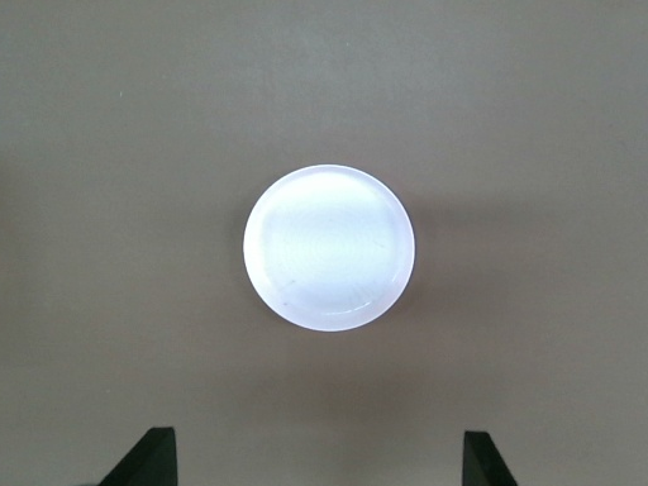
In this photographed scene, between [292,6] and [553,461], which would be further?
[553,461]

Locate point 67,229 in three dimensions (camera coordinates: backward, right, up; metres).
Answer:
(-0.567, -0.286, 0.014)

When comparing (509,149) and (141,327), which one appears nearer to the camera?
(509,149)

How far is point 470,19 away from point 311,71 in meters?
0.167

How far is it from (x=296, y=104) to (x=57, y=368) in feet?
1.405

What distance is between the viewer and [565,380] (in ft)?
1.851

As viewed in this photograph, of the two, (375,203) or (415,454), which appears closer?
(375,203)

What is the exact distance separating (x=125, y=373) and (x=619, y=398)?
1.975ft

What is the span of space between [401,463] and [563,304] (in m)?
0.282

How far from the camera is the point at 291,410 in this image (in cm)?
59.8

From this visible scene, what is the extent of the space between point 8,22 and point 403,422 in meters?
0.612

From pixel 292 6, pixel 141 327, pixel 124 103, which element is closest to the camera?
pixel 292 6

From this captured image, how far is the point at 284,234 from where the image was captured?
21.49 inches

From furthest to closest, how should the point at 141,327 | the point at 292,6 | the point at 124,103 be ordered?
the point at 141,327
the point at 124,103
the point at 292,6

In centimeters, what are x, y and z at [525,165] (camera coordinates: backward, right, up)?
(-51.5, 21.7, 8.4)

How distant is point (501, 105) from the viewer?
50.4 cm

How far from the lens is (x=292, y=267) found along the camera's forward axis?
0.553 m

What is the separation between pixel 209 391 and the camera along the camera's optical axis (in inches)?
23.62

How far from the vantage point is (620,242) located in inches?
20.68

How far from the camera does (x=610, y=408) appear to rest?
56.7 cm

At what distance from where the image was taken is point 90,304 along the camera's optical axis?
585mm

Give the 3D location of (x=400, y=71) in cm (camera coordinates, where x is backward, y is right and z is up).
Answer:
(-50.5, 7.9, 17.6)

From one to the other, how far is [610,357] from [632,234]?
14.9cm
